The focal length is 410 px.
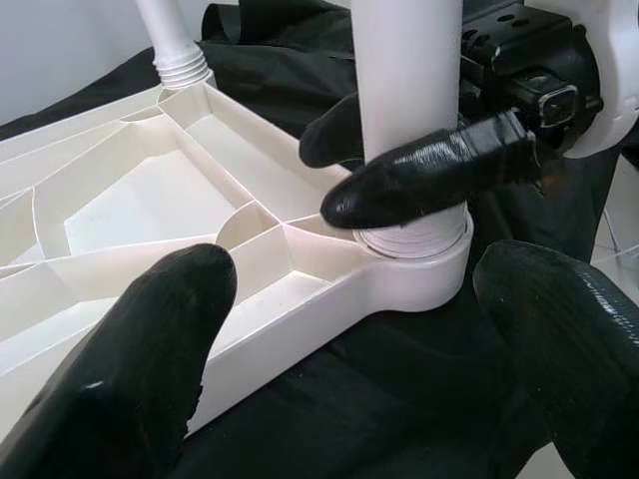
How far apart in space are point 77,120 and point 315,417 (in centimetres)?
23.3

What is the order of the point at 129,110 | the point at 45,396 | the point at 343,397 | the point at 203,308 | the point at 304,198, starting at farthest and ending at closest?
the point at 129,110
the point at 304,198
the point at 343,397
the point at 203,308
the point at 45,396

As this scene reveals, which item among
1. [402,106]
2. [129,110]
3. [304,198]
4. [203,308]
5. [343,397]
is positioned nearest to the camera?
[203,308]

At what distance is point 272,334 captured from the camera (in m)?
0.119

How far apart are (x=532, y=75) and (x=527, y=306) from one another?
0.079m

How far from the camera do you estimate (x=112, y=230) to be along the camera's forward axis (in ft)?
0.658

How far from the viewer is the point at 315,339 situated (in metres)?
0.133

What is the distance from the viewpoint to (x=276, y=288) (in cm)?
15.6

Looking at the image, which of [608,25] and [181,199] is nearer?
[608,25]

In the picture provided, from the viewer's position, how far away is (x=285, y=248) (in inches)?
5.98

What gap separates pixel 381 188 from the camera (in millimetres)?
109

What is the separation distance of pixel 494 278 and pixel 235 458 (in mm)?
89

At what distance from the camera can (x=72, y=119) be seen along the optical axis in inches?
9.80

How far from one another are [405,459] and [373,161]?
0.083m

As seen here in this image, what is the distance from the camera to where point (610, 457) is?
61mm

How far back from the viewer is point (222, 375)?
116 mm

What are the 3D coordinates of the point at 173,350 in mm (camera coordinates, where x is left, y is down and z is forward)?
(24, 18, 66)

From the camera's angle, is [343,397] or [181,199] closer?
[343,397]

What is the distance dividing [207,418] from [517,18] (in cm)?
16.0

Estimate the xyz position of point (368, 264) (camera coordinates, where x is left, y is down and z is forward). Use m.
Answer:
(-0.014, 0.007, 0.127)

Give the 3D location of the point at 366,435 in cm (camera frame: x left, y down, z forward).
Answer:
(-1.2, 5.7, 11.9)

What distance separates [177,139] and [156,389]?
0.677ft

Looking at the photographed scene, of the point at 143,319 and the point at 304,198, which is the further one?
the point at 304,198
